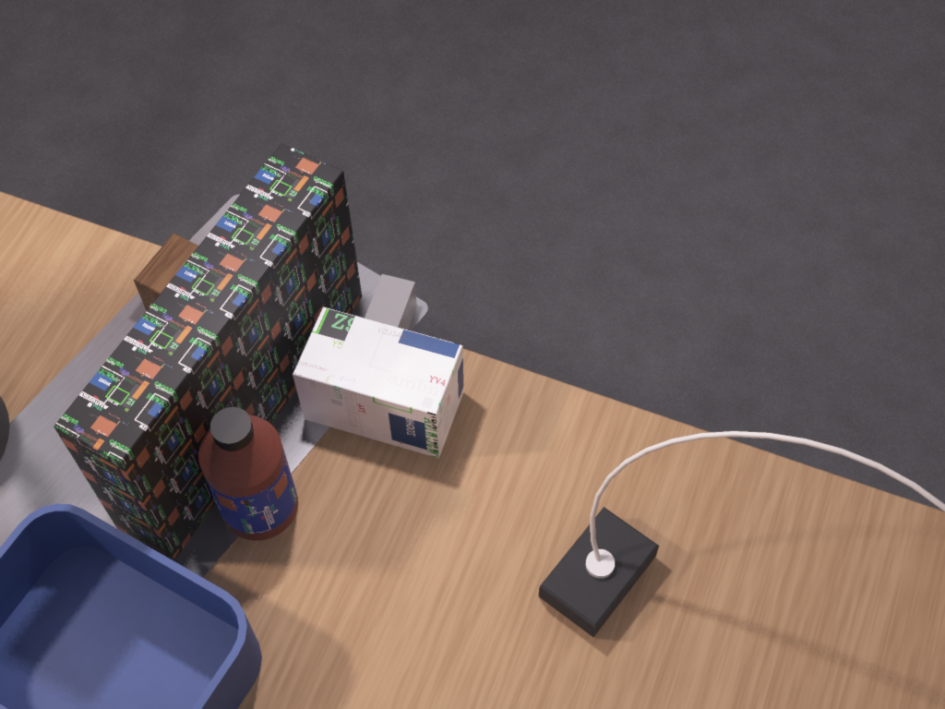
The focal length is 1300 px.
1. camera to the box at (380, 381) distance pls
104.1 cm
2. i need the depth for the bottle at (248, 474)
96.8 cm
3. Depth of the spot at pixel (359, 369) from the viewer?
104.7 cm
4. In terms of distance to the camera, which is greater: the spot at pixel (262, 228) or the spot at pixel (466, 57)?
the spot at pixel (466, 57)
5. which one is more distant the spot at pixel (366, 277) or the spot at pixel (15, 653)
the spot at pixel (366, 277)
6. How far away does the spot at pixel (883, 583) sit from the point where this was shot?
103.6 cm
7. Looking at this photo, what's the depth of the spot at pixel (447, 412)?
107.2 cm
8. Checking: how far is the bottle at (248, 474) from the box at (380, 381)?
13.7 cm
